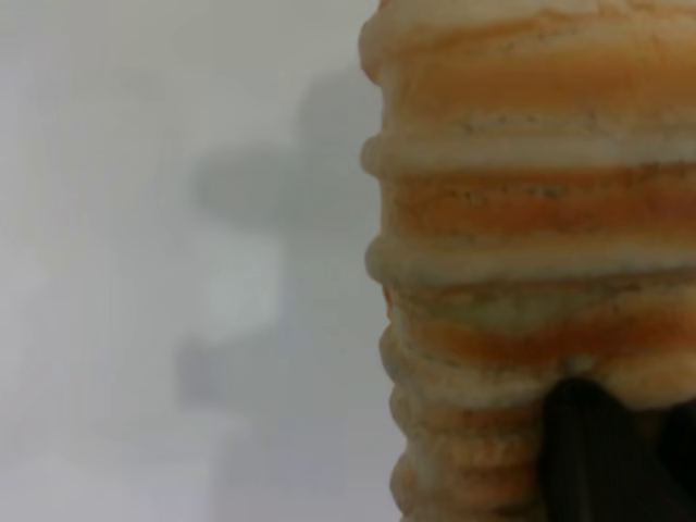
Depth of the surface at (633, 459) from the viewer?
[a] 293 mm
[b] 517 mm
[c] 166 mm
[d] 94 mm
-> d
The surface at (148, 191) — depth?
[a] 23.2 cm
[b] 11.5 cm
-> a
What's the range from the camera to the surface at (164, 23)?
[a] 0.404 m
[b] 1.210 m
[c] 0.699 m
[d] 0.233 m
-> d
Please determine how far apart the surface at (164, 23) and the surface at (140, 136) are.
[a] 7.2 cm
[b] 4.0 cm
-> b
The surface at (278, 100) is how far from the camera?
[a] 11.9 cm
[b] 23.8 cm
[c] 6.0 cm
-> b
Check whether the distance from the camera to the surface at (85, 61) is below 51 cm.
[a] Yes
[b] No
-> a
